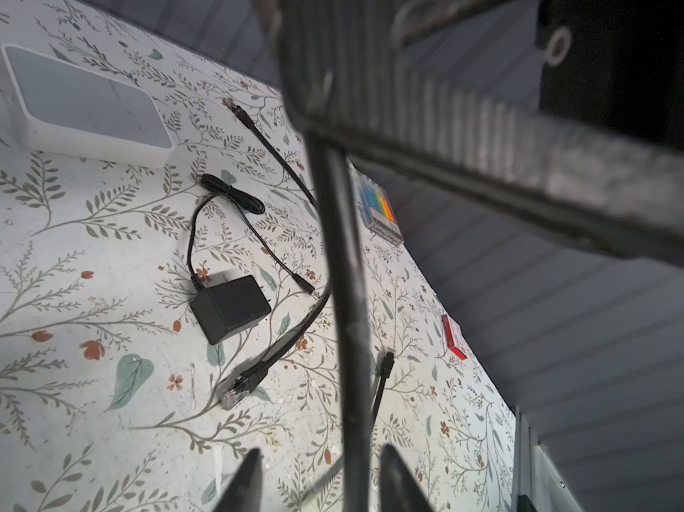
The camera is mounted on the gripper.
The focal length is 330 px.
[request] Guess how far the black adapter at 230,307 is from the lens. Measure in millimeters. Roughly is fine. Answer in JSON.
[reply] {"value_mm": 238}
[request] Measure the width of the black adapter at 230,307 from the image. Measure in millimeters. Roughly is fine. Answer in JSON.
[reply] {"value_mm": 36}
[request] What size is the black adapter at 230,307 along its longest edge? Measure in millimeters. Roughly is fine. Answer in JSON.
[reply] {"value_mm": 52}
